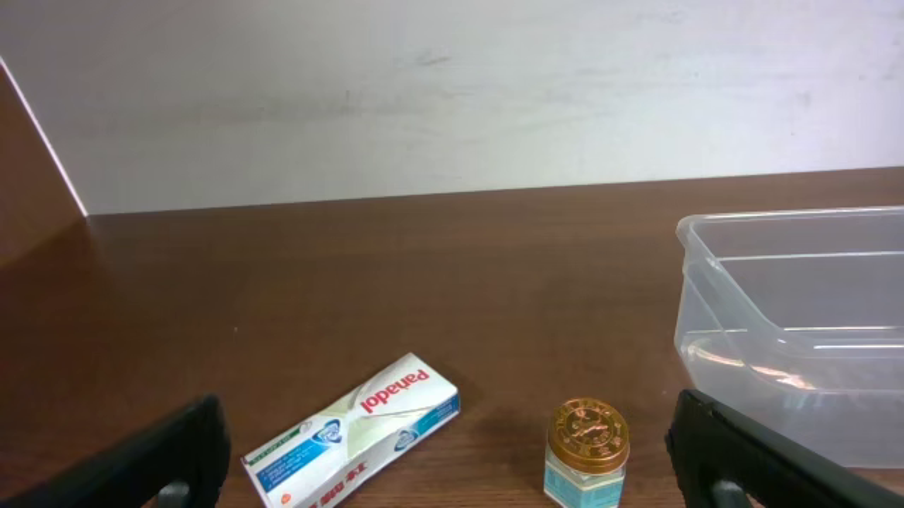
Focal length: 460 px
In the picture, is moving to the container seen at x=788, y=337 from the centre a move towards or away from the right edge?
Answer: towards
If the image were mirrored left to right before planning, on which side, right or left, would the container seen at x=788, y=337 appear?
Answer: left
